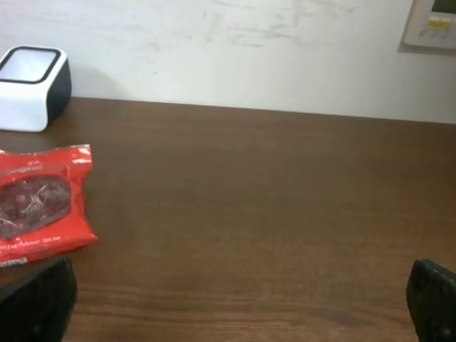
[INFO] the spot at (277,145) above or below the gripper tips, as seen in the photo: above
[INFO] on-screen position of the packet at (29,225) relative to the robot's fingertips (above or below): above
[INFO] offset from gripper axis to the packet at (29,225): left by 18.1 centimetres, down by 10.9 centimetres
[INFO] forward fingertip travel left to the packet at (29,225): 16.5 centimetres
